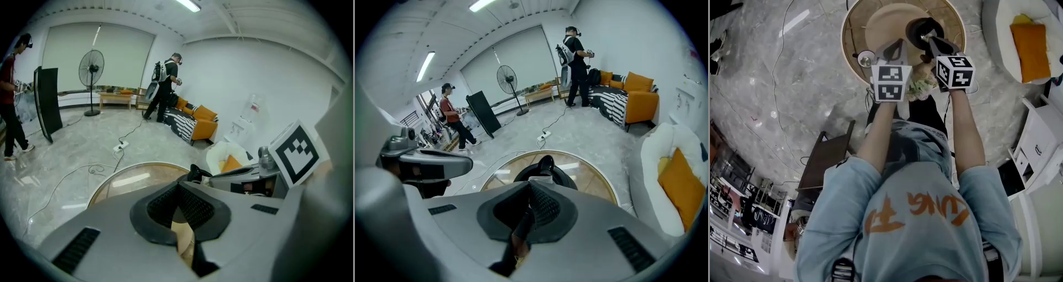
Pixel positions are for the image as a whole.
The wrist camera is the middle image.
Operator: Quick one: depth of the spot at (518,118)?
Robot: 2.22 metres.
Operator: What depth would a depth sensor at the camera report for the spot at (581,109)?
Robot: 1.51 metres.
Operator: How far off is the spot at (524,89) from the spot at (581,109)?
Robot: 2.16 metres.
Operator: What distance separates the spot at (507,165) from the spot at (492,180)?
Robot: 0.12 metres.
